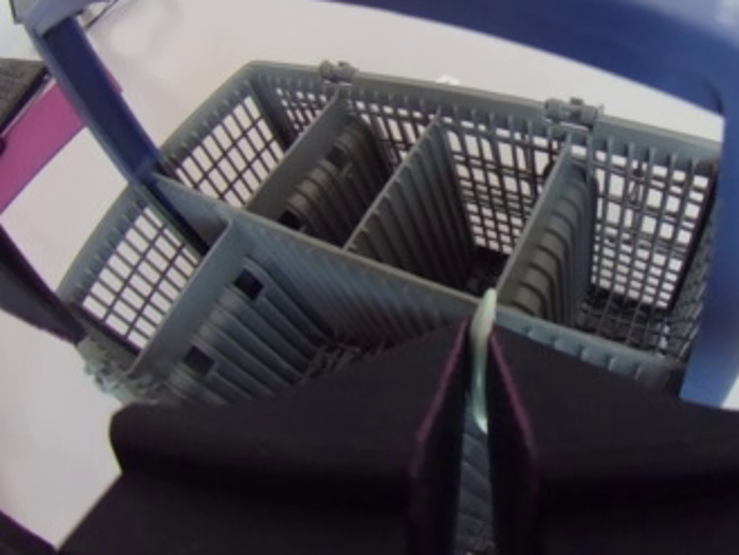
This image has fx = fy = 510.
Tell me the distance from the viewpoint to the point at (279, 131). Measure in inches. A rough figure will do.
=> 10
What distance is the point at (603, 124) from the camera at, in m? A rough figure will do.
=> 0.14
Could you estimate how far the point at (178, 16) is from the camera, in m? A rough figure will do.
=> 0.63
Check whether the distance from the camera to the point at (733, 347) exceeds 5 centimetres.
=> yes
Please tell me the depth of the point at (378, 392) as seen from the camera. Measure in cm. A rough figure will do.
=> 6
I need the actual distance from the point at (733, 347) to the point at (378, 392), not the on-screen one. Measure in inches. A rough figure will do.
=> 2
